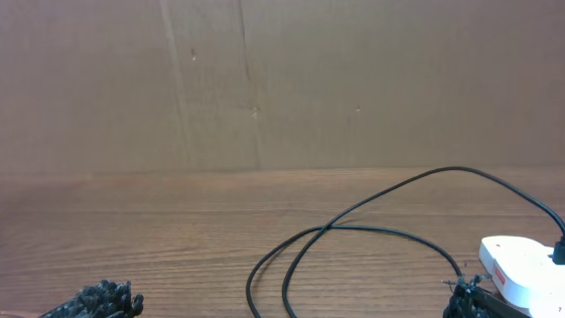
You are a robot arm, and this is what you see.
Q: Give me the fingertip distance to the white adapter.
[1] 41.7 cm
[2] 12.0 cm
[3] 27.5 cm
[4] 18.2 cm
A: [3]
